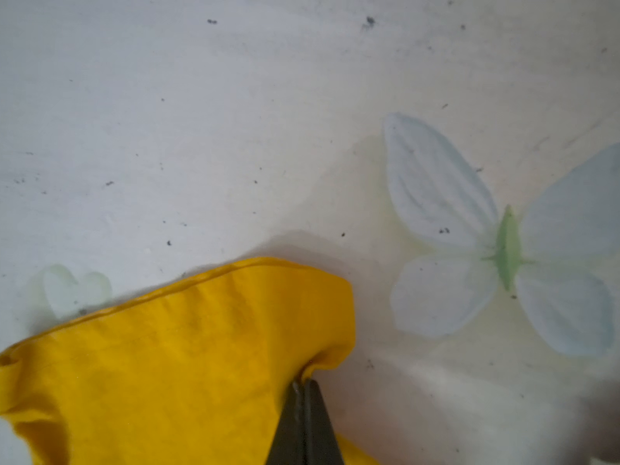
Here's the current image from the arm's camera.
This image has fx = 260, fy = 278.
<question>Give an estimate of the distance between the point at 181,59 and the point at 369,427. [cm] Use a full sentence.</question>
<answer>In the real scene, the point at 181,59 and the point at 369,427 are separated by 16.7 cm, point to point.</answer>
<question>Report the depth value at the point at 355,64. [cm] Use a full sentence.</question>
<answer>From where the picture was taken, the point at 355,64 is about 10.8 cm away.</answer>
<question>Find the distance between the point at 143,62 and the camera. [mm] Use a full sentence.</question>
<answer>The point at 143,62 has a depth from the camera of 112 mm.</answer>
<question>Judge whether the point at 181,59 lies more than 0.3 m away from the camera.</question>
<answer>No.</answer>
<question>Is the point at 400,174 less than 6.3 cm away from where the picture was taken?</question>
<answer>No.</answer>
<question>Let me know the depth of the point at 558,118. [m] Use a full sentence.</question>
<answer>The z-distance from the camera to the point at 558,118 is 0.105 m.</answer>
